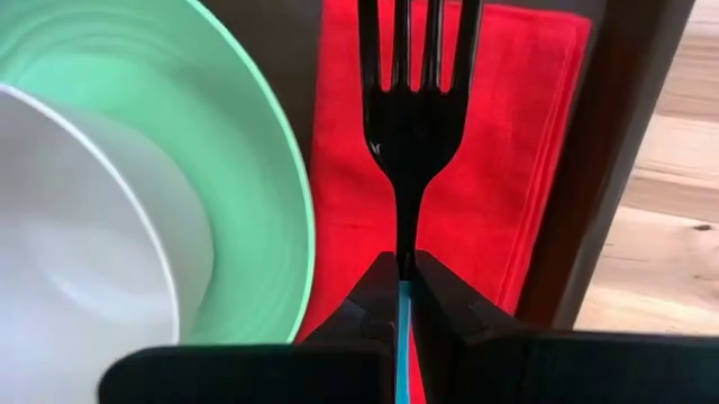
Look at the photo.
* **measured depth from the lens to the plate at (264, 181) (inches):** 7.8
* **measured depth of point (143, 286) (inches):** 9.0
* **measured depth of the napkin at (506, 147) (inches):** 6.5
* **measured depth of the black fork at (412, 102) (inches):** 3.5
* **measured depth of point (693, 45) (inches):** 6.0
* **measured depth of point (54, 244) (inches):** 8.8
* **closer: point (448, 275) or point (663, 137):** point (448, 275)
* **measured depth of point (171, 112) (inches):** 7.7
